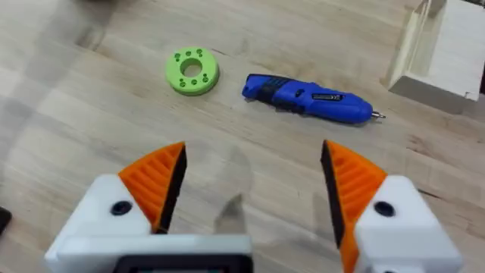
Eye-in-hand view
- Teleop here, how wide is the screwdriver located at <308, 96> so I can set the jaws?
1. 33 mm
2. 51 mm
- 2
- The screwdriver located at <308, 96>, length end to end?
1. 474 mm
2. 223 mm
- 2
- how far away is the screwdriver located at <308, 96> from the camera in this shot
1. 427 mm
2. 258 mm
- 1
